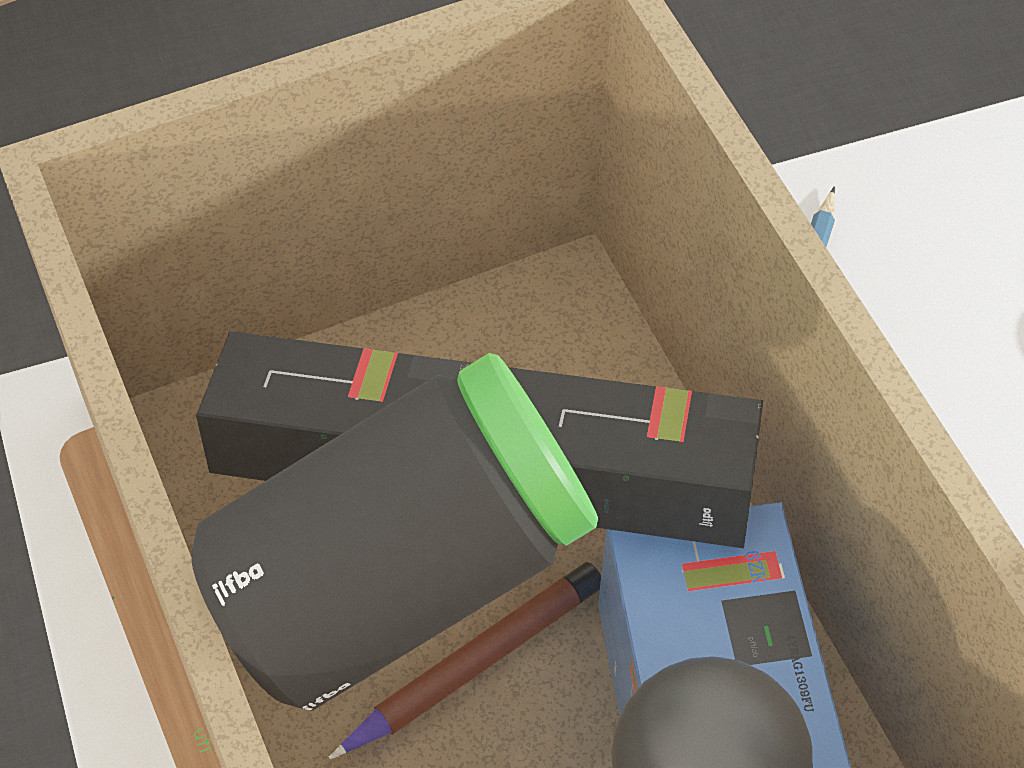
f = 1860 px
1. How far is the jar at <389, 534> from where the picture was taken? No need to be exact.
Depth: 23 inches.
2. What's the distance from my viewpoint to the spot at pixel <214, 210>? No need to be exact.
Around 29 inches.
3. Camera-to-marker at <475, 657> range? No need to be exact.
About 29 inches from the camera.
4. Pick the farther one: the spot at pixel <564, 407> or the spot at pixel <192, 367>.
My answer is the spot at pixel <192, 367>.
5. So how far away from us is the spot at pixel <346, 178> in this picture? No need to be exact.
Roughly 30 inches.
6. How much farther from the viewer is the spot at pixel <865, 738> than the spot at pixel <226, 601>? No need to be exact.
7 inches farther.
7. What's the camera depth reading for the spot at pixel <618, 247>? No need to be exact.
Roughly 33 inches.
